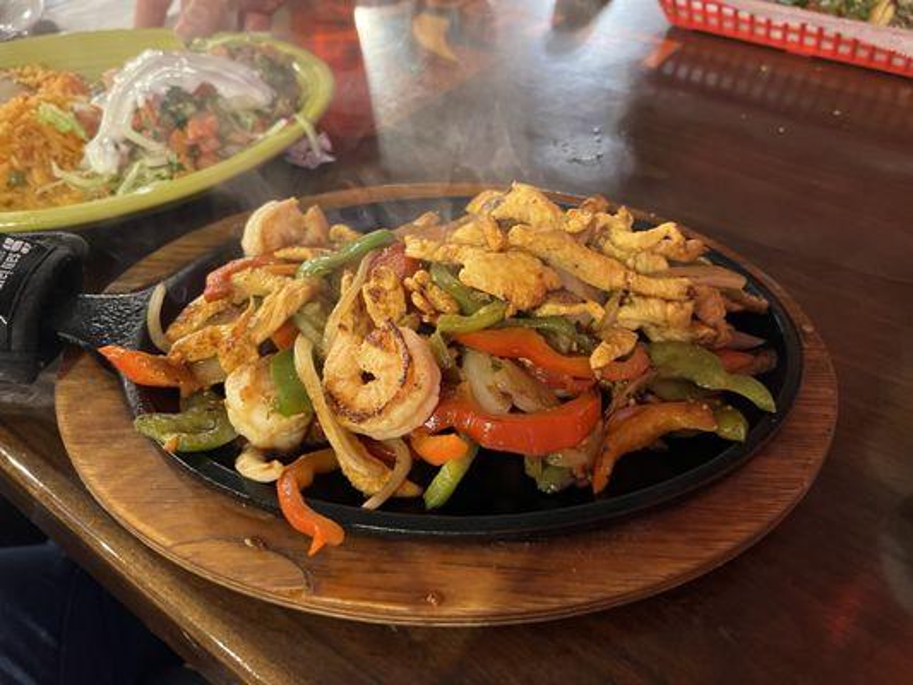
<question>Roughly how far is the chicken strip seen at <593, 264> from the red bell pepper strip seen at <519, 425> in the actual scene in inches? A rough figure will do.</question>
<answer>3</answer>
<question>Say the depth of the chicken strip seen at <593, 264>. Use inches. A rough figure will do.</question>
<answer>19</answer>
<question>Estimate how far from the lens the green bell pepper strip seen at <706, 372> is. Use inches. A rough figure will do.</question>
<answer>18</answer>
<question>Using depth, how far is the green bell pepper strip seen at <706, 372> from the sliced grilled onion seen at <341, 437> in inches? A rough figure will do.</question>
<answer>6</answer>
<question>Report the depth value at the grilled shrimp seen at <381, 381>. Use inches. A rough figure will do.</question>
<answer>17</answer>
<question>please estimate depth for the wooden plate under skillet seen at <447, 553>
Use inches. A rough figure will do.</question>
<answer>16</answer>
